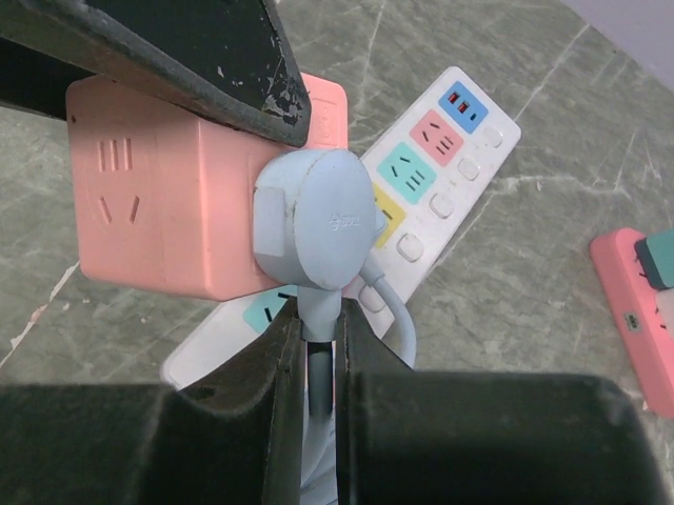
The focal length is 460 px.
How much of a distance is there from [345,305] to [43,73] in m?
0.102

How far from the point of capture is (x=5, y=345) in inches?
8.40

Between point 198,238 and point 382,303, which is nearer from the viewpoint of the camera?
point 198,238

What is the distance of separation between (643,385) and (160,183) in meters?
0.400

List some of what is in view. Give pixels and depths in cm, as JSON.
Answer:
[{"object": "plug", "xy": [317, 231], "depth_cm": 10.8}]

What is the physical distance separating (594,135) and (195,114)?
1.486 feet

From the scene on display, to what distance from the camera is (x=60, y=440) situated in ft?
0.104

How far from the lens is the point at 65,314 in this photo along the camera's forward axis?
22.6cm

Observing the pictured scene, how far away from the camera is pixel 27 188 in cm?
23.7

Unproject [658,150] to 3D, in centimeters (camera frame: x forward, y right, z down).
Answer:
(47.7, 34.3, -10.8)

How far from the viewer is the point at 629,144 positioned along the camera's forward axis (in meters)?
0.460

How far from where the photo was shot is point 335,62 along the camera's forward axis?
34.3 cm

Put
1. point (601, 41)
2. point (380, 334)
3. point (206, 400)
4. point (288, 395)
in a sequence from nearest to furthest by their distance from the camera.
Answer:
point (206, 400)
point (288, 395)
point (380, 334)
point (601, 41)

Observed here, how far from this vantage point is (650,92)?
507mm

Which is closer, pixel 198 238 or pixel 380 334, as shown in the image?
pixel 198 238

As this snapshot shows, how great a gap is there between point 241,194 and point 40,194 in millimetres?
189

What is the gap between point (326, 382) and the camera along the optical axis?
0.444 feet

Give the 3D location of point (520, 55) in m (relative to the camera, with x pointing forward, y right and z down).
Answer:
(0.435, 0.177, -0.191)
